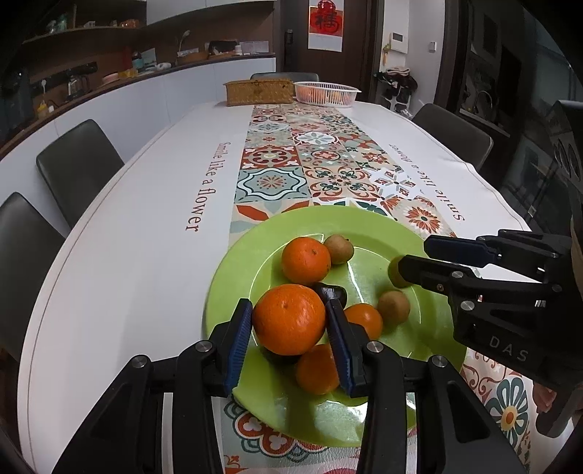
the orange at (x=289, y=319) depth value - 10.3 cm
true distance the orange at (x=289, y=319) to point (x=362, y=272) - 11.4 cm
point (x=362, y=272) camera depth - 19.6 cm
